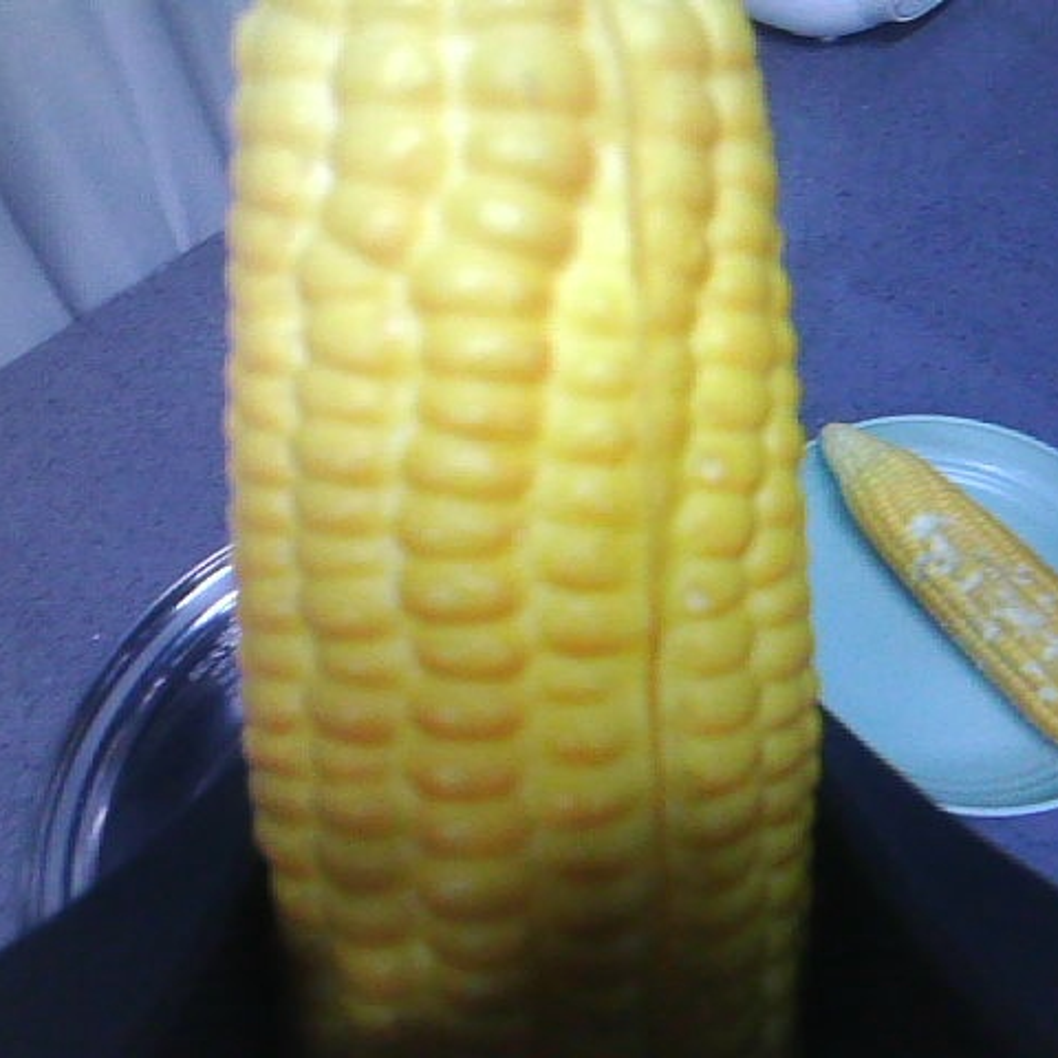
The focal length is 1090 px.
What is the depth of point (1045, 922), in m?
0.073
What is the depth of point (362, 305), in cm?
7.6
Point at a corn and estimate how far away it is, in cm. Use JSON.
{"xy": [1032, 633], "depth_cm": 42.4}
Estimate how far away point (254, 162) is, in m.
0.078
